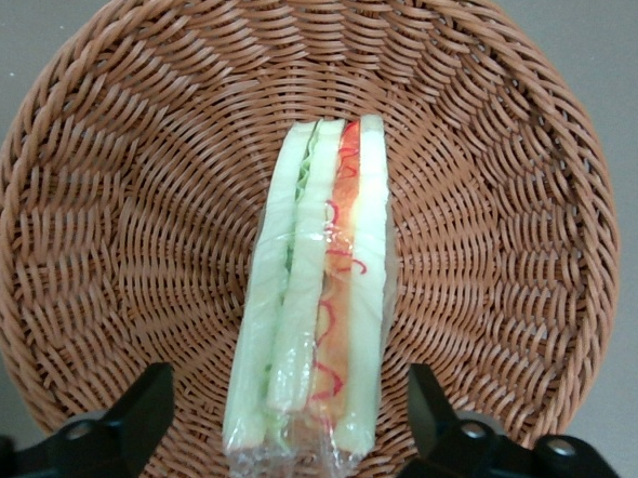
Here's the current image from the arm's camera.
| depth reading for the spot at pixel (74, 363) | 0.217 m |
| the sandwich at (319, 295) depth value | 0.141 m |
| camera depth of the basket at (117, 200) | 0.230 m |
